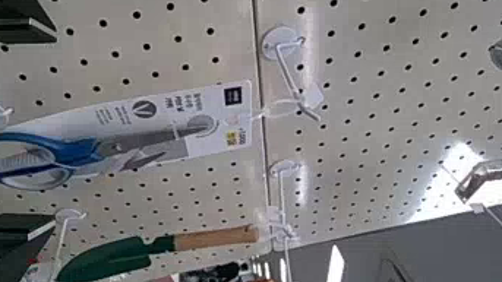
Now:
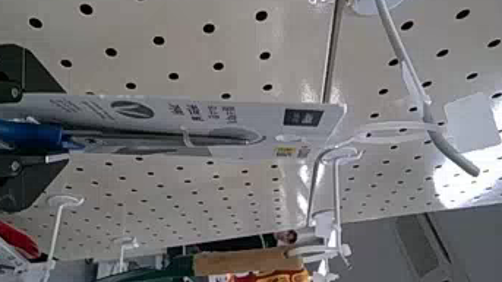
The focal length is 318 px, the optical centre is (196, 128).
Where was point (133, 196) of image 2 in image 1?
[127, 211]
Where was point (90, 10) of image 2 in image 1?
[117, 55]
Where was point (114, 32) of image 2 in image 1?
[129, 69]
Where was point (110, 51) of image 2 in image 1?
[125, 81]
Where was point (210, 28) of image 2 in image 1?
[186, 67]
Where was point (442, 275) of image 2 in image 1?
out of view
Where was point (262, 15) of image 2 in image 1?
[216, 59]
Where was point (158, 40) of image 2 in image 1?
[155, 74]
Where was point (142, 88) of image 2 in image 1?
hidden
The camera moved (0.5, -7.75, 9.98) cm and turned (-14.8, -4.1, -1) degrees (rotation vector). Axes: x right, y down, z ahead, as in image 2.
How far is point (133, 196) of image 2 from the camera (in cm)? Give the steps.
In image 1: (127, 211)
Lens distortion: small
Corrected for the turn = (127, 211) rotated by (14.8, 4.1, 1) degrees = (152, 126)
Shift in y = 126 - 196 = -70 px
Pixels from centre = 126 - 128 = -2 px
Depth = (focal length * move down - pixels from centre * move ahead) / shift = (318 * (-7.75) - (-2) * 9.98) / (-70) = (-2464.5 - (-19.96)) / (-70) = -2444.54 / (-70) = 34.9 cm
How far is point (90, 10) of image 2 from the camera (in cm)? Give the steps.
In image 1: (117, 55)
Lens distortion: small
Corrected for the turn = (117, 55) rotated by (14.8, 4.1, 1) degrees = (136, -39)
Shift in y = -39 - 10 = -49 px
Pixels from centre = -39 - 128 = -167 px
Depth = (focal length * move down - pixels from centre * move ahead) / shift = (318 * (-7.75) - (-167) * 9.98) / (-49) = (-2464.5 - (-1666.66)) / (-49) = -797.84 / (-49) = 16.3 cm
